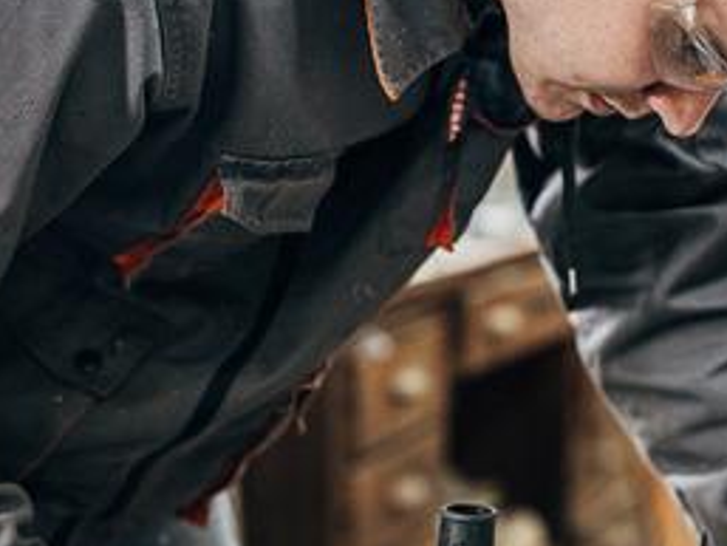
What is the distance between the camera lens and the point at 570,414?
11.1ft

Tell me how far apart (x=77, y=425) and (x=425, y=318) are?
1.51 metres

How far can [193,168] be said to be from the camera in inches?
42.1

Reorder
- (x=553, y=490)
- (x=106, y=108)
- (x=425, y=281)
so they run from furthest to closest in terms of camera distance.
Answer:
(x=553, y=490), (x=425, y=281), (x=106, y=108)

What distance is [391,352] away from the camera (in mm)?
2565

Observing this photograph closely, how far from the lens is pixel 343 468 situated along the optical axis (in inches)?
98.5

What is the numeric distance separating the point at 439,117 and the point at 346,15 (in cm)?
13

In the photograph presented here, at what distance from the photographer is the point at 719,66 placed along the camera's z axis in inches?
40.0

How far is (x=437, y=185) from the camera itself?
3.91 feet

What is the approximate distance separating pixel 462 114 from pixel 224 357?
0.22 metres

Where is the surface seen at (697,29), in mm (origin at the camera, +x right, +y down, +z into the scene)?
(182, -133, 993)

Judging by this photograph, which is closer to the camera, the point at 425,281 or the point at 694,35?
the point at 694,35

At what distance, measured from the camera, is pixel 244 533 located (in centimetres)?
253

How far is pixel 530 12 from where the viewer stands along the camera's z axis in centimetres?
103

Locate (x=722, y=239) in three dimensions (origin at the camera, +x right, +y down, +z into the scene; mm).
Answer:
(255, -24, 1288)

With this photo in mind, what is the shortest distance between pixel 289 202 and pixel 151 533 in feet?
1.23

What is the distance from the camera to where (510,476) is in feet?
11.4

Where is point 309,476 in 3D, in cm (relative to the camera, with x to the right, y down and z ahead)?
(-7, 28, 249)

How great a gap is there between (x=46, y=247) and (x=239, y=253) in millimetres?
118

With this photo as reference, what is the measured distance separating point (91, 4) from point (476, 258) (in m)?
1.93

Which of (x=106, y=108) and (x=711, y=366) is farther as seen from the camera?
(x=711, y=366)

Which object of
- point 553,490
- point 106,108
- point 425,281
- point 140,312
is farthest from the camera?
point 553,490

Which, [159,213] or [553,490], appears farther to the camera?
[553,490]
